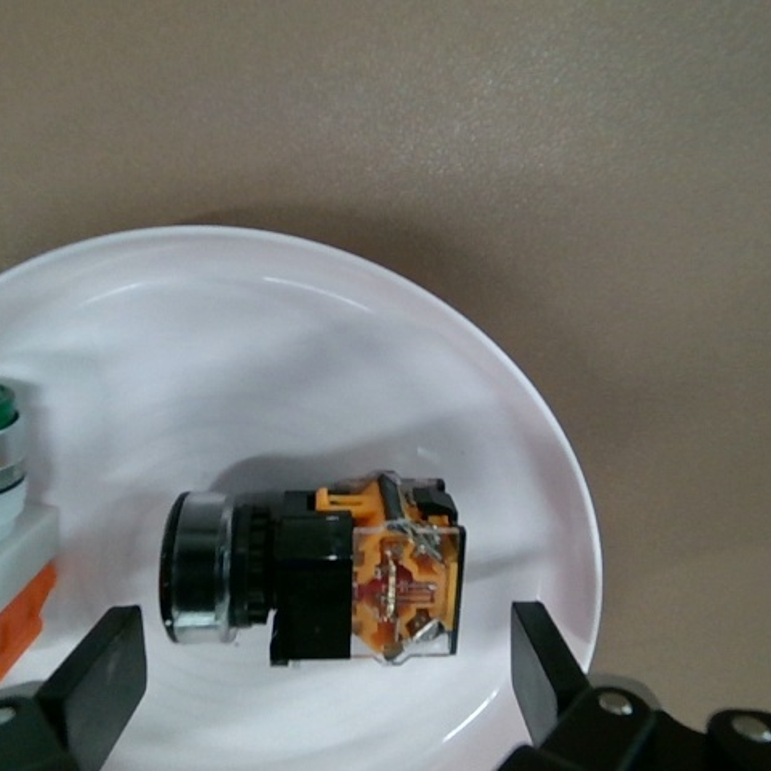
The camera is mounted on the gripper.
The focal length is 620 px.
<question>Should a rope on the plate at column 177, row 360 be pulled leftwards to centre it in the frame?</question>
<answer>no</answer>
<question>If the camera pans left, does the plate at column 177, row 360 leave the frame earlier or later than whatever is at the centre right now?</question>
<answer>later</answer>
